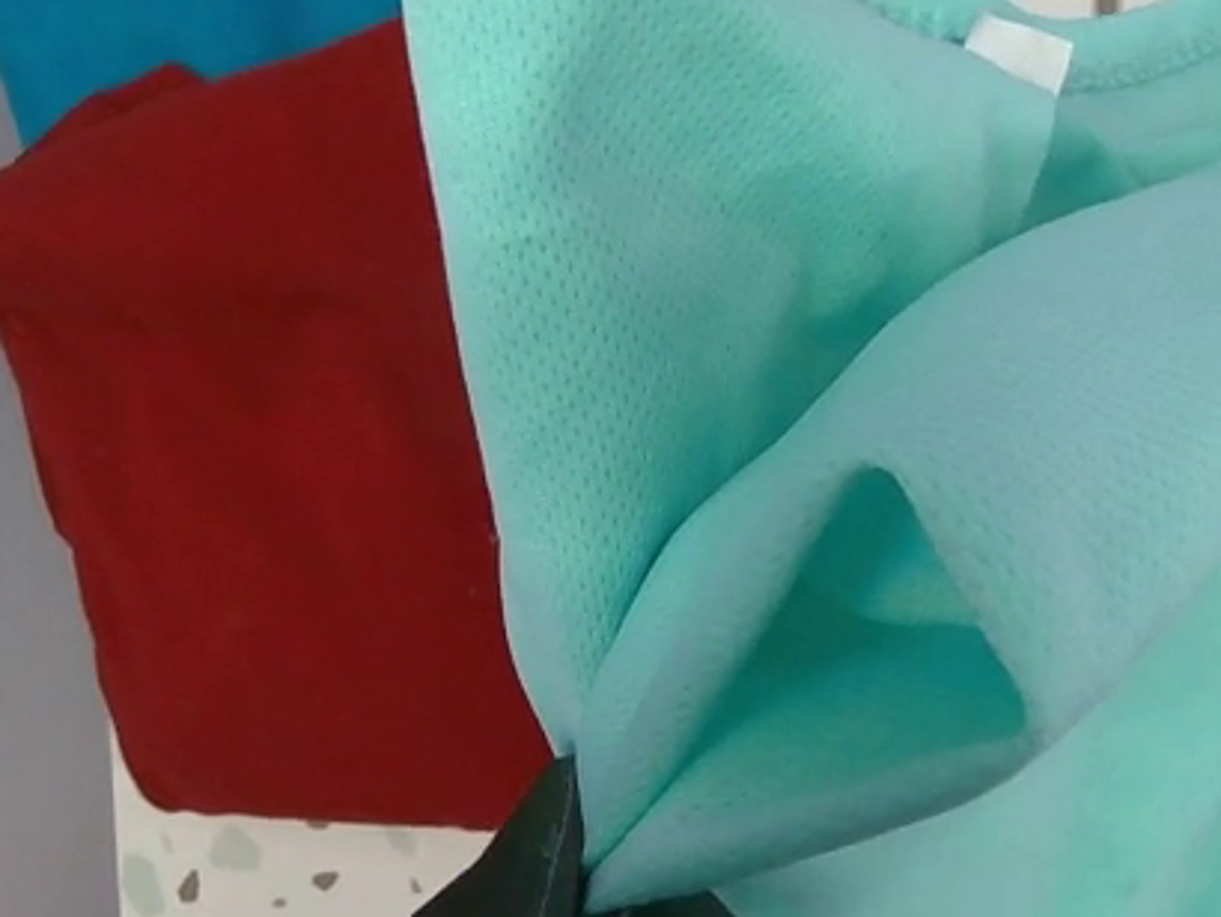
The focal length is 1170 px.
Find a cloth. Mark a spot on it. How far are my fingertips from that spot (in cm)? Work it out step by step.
Where the fingertips would meet: at (604, 785), depth: about 14.8 cm
Cloth: at (209, 269), depth: about 28.3 cm
Forward = object depth - fingertip depth = 28.3 - 14.8 = 13.5 cm
Right of the fingertips: about -10.4 cm
Down from the fingertips: about -10.4 cm
Straight-line distance = sqrt(forward^2 + right^2 + down^2) = sqrt(13.5^2 + (-10.4)^2 + (-10.4)^2) = 20.0 cm
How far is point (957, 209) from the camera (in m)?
0.176
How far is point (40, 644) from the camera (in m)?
0.393
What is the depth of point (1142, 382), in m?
0.118
